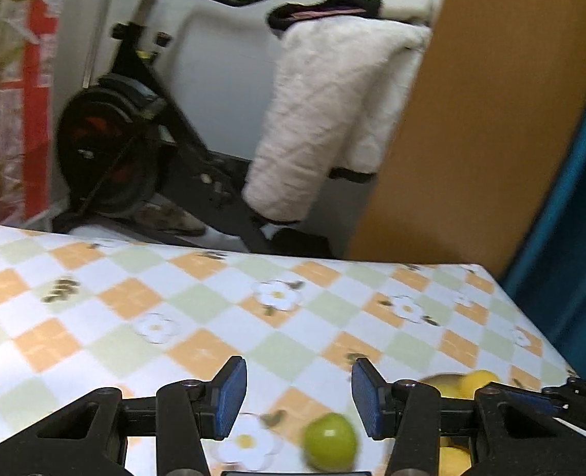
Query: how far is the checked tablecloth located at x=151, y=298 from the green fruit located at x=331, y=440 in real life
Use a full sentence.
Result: The estimated distance from the checked tablecloth located at x=151, y=298 to the green fruit located at x=331, y=440 is 9.5 in.
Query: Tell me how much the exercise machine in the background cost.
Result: I can't tell what the exercise machine cost from a photo.
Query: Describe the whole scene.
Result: A table covered with a cloth of orange, green and white diamonds and flowers fills the foreground, with a round green fruit and a container of yellow fruit near the black gripper. Behind the table is a dark exercise machine with a white towel-like cloth draped over it. A brown panel stands to the right, with something dark blue at the edge.
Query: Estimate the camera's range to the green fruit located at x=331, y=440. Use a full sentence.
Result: Measured from the camera, the green fruit located at x=331, y=440 is 10.1 in away.
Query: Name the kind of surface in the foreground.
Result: A table with a patterned cloth
